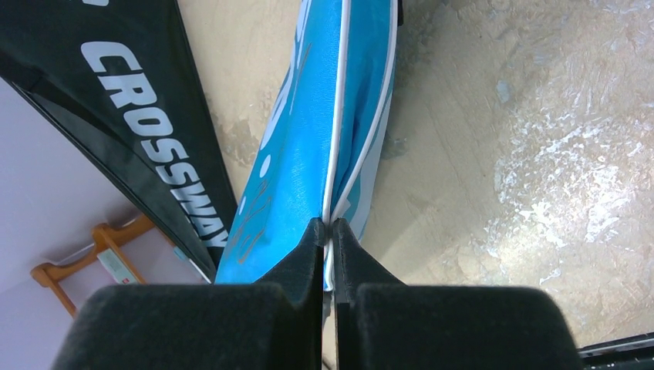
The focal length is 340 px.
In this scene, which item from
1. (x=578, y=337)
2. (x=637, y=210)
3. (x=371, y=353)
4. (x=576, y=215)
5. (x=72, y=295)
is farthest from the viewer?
(x=72, y=295)

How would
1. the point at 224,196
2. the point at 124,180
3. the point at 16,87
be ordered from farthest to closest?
the point at 224,196 → the point at 124,180 → the point at 16,87

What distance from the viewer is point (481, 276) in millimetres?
330

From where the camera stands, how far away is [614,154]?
21.3cm

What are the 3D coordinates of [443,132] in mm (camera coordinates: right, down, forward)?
(92, -49, 281)

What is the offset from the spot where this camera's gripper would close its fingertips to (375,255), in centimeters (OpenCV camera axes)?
(5.4, 6.6, 27.2)

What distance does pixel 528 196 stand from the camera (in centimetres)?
26.2

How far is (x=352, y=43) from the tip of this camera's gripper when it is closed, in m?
0.08

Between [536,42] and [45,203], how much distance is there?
0.85 meters

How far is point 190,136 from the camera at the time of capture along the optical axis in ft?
1.59

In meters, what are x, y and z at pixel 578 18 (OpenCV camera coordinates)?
(0.142, -0.100, 0.192)

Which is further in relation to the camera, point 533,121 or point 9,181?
point 9,181

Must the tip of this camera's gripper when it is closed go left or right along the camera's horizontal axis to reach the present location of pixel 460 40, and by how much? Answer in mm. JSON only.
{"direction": "right", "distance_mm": 92}

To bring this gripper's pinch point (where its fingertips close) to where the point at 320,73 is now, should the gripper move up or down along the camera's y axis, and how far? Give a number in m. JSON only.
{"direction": "up", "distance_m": 0.072}

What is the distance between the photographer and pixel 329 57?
0.15 meters

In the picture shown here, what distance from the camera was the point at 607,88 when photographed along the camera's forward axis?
0.20 m

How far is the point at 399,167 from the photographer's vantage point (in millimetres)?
328

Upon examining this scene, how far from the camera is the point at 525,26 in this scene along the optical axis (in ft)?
0.69

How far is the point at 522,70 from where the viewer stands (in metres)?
0.22

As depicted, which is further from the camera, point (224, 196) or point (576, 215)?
point (224, 196)

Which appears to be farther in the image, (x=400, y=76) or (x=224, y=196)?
(x=224, y=196)

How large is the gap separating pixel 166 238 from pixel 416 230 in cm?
86.7

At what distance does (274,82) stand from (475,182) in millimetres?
242

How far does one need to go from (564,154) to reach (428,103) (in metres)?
0.10

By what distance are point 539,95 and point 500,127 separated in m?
0.04

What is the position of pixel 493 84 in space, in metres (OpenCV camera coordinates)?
(0.115, -0.076, 0.238)

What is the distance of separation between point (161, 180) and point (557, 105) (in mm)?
489
